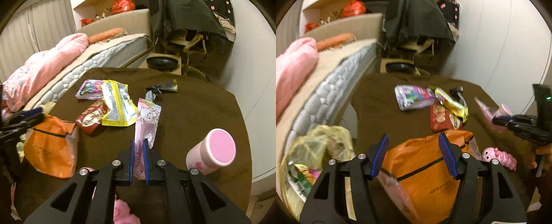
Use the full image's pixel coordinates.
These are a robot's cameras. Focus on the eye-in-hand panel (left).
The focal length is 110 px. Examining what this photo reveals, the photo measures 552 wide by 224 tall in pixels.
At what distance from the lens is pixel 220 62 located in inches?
36.76

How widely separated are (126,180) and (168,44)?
116.4cm

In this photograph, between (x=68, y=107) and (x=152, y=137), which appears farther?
(x=68, y=107)

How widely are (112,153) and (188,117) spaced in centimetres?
15.7

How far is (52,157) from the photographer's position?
12.9cm

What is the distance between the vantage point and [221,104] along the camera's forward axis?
0.213 metres

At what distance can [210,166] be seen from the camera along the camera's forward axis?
0.303ft

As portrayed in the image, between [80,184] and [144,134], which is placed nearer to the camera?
[80,184]

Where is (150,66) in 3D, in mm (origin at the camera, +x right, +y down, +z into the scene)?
(96, -369, 731)

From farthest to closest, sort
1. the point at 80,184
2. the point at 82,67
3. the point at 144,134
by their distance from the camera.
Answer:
the point at 82,67
the point at 144,134
the point at 80,184

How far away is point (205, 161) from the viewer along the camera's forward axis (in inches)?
3.85

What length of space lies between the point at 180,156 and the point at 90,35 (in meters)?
1.881

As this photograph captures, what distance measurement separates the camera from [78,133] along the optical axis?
173mm

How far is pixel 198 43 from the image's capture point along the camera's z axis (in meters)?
0.646

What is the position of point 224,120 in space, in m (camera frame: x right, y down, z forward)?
(0.198, 0.010, 0.186)

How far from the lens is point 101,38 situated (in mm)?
883

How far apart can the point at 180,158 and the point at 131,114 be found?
11.7cm
